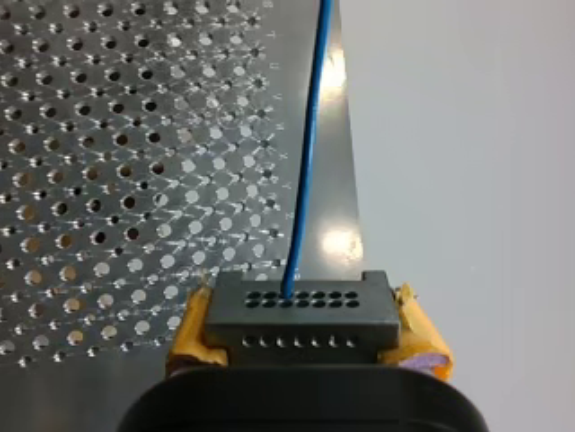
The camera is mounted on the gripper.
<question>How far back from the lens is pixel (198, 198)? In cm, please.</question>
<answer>Looks like 35.2 cm.</answer>
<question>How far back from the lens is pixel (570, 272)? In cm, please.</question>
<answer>Looks like 44.7 cm.</answer>
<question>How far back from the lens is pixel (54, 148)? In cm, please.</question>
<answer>Looks like 33.7 cm.</answer>
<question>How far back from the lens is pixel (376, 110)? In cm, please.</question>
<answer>Looks like 41.5 cm.</answer>
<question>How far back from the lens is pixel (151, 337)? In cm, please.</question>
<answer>Looks like 34.4 cm.</answer>
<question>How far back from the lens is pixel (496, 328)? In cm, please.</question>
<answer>Looks like 43.2 cm.</answer>
